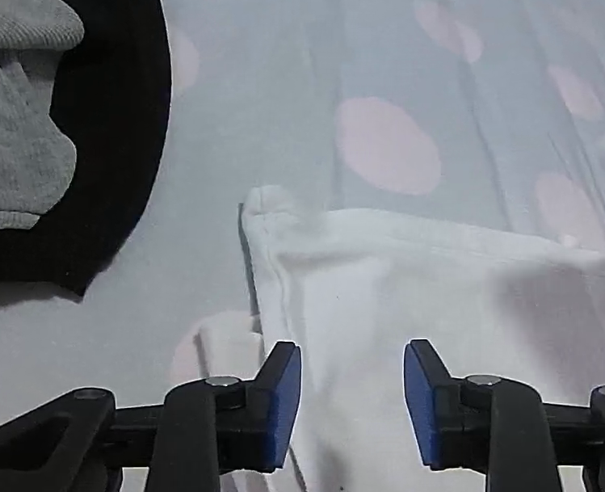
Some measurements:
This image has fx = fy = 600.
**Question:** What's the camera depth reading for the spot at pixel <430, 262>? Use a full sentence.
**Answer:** The spot at pixel <430, 262> lies at roughly 292 millimetres from the camera.

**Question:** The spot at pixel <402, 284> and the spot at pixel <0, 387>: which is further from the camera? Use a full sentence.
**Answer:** Comparing the spot at pixel <0, 387> and the spot at pixel <402, 284>, the more distant object is the spot at pixel <402, 284>.

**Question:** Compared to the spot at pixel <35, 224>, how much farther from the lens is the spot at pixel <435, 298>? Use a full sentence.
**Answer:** The additional distance from the camera to the spot at pixel <435, 298>, beyond the spot at pixel <35, 224>, is 86 millimetres.

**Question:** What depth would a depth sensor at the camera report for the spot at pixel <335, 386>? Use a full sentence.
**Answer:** In camera coordinates, the spot at pixel <335, 386> has a depth of 235 millimetres.

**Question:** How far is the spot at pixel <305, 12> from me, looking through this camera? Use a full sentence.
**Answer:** Along the camera's viewing axis, the spot at pixel <305, 12> is 378 millimetres out.

